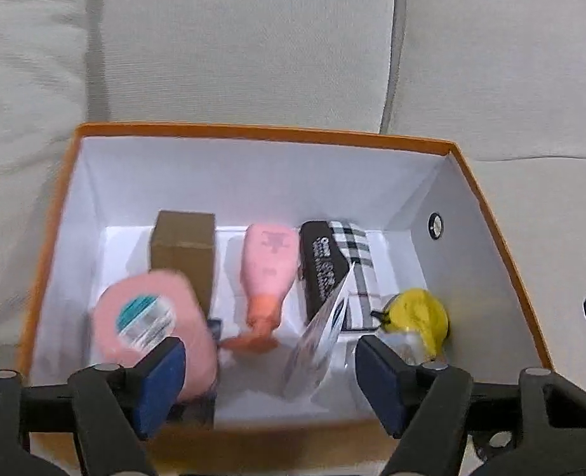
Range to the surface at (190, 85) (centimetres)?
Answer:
43.9
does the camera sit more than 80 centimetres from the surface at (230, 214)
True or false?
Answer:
False.
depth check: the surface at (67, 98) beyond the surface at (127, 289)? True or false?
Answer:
True.
